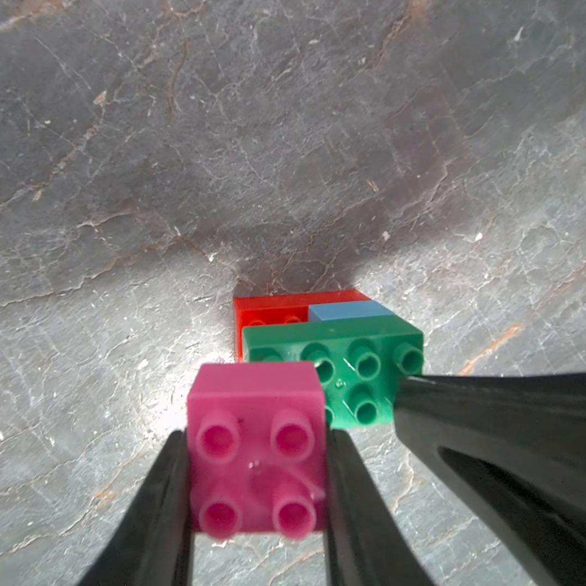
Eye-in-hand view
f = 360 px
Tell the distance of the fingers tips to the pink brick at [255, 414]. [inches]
0.8 in.
